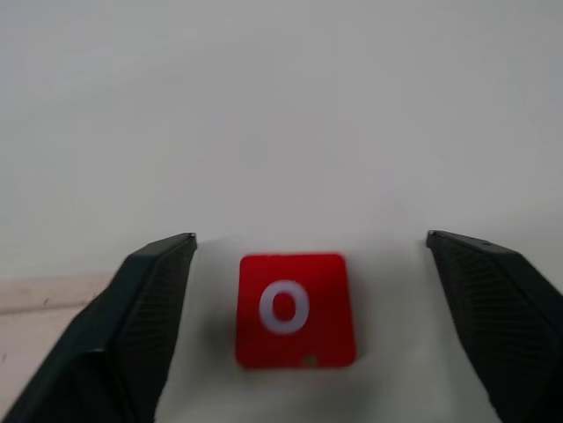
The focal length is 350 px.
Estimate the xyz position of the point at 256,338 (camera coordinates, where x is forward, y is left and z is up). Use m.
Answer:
(0.096, 0.006, -0.036)

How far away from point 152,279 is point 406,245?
0.081m

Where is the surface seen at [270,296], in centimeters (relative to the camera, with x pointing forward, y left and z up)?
(10.1, 0.2, -2.6)

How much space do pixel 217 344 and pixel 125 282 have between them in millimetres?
42

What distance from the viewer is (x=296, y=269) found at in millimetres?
105

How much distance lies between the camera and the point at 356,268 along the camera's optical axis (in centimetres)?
11.1

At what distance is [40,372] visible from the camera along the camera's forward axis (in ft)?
0.184

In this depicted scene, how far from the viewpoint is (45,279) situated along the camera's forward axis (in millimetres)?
115

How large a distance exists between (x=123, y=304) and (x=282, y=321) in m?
0.048

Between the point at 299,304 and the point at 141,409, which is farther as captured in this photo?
the point at 299,304

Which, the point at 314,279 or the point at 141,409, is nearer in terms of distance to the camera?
the point at 141,409

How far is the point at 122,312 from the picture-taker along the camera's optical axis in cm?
6.1

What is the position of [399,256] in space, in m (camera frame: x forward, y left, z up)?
(0.113, -0.040, -0.015)

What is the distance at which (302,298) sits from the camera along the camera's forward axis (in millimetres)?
101

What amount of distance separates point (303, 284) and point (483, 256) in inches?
1.86

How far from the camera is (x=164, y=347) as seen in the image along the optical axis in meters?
0.076

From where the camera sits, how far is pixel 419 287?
107 mm

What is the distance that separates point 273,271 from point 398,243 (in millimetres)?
43

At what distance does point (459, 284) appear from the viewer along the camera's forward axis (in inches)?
3.41
